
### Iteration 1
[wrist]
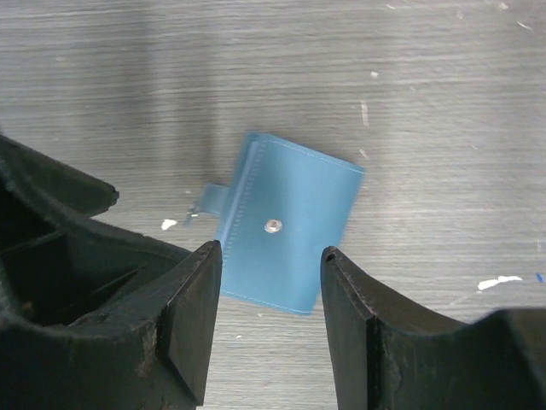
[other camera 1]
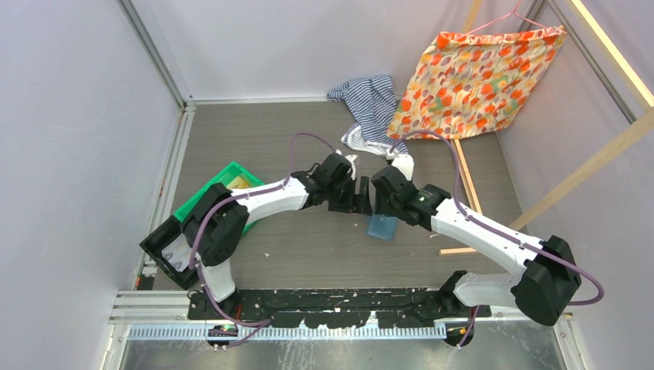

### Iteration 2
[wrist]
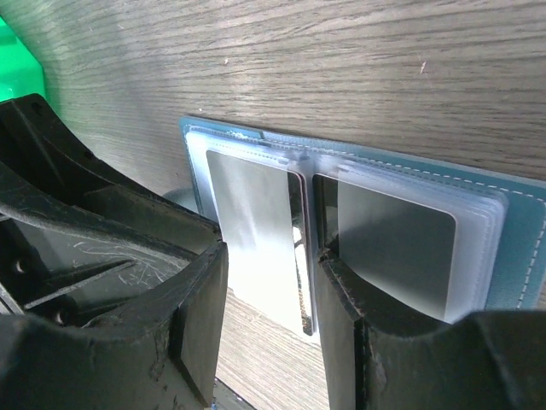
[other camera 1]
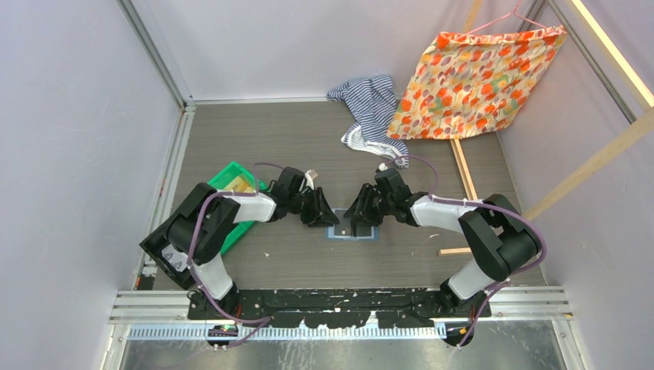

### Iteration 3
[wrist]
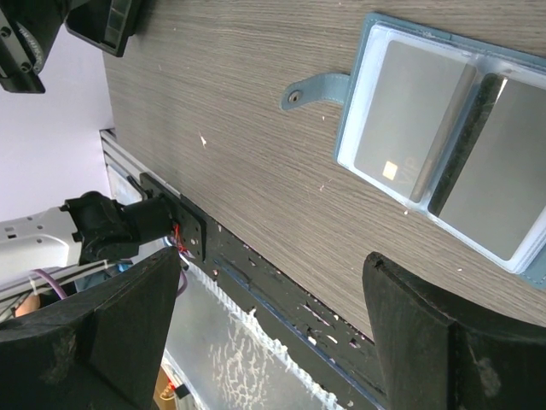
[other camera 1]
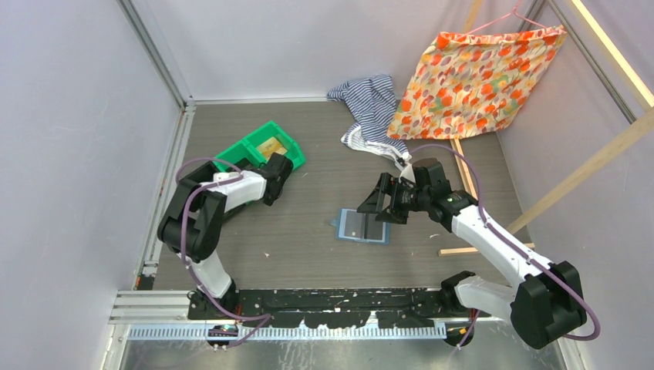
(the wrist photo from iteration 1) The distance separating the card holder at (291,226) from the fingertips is 7.9 cm.
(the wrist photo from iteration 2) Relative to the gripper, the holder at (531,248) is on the right.
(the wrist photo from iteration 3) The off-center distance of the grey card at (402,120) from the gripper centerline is 7.8 cm to the right.
